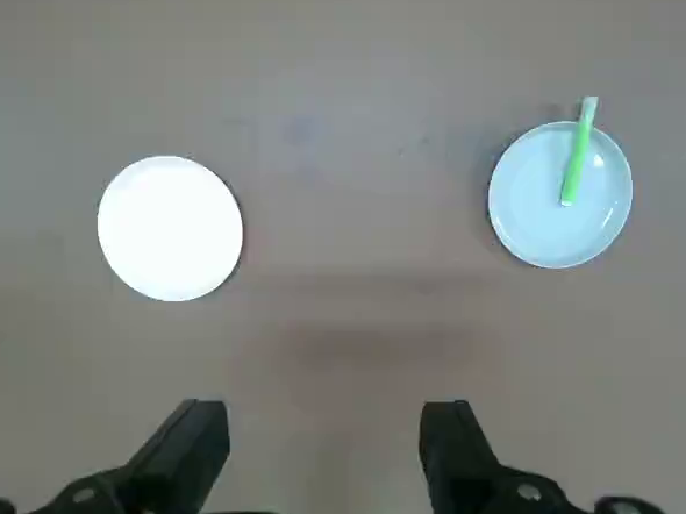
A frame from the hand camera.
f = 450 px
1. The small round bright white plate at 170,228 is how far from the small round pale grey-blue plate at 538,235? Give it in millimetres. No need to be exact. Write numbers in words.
four hundred eighty millimetres
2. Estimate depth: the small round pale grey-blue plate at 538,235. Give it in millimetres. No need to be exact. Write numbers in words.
five hundred eighty millimetres
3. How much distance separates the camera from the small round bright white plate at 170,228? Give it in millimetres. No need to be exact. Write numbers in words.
five hundred ninety-two millimetres
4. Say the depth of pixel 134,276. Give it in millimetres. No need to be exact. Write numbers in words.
five hundred ninety-nine millimetres
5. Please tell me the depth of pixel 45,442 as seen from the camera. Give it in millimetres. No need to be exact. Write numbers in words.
six hundred forty millimetres
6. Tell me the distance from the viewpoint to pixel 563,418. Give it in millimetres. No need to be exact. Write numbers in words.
six hundred seventeen millimetres
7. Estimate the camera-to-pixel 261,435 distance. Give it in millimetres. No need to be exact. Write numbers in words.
six hundred twenty-nine millimetres
